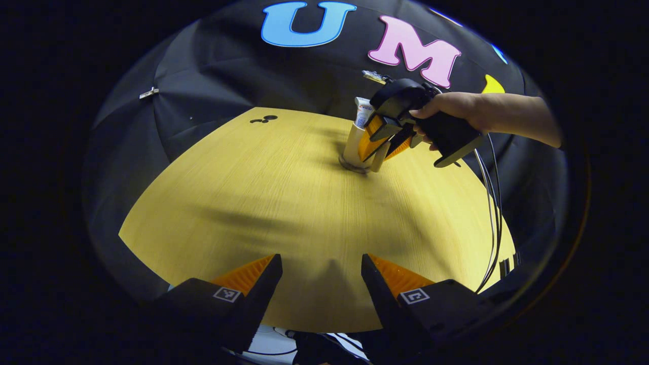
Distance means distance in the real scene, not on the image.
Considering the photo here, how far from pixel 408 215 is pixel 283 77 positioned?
0.66 meters

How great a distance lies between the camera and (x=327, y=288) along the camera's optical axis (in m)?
0.17

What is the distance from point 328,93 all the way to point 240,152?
1.428 ft

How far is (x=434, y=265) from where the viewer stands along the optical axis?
8.11 inches

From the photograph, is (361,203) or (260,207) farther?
(361,203)

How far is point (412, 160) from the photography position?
1.569 ft

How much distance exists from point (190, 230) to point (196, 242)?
28 millimetres

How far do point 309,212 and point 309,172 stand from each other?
0.11m

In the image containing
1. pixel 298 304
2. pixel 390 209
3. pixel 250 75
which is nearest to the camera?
pixel 298 304

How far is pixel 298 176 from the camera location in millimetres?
327

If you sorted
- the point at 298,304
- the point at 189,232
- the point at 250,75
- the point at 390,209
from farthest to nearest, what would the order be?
the point at 250,75, the point at 390,209, the point at 189,232, the point at 298,304

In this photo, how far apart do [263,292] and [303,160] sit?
0.33 m

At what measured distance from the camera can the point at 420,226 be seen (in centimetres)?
27.5

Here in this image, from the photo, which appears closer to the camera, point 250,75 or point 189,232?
point 189,232

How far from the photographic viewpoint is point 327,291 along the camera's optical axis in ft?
0.55

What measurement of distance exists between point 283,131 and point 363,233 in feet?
1.32

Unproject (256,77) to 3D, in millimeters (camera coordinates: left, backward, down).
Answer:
(263, -458, -489)

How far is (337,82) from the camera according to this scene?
487 mm

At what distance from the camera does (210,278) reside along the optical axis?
0.14m

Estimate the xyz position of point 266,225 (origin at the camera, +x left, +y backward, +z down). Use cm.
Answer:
(8.7, -22.9, 6.7)

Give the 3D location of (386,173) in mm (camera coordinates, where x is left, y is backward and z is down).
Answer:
(-162, -397, -40)

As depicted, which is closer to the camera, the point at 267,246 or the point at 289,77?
the point at 267,246

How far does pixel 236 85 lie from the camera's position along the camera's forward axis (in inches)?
18.69
